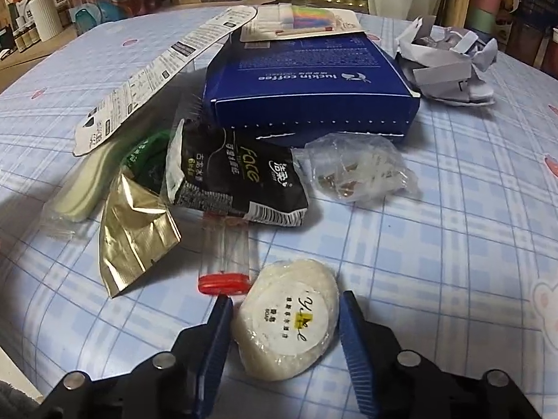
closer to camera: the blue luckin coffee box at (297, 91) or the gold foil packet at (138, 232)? the gold foil packet
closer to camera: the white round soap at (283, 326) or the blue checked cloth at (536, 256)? the white round soap
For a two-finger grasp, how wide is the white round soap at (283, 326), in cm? 3.7 cm
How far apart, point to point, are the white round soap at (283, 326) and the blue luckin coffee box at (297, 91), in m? 0.119 m
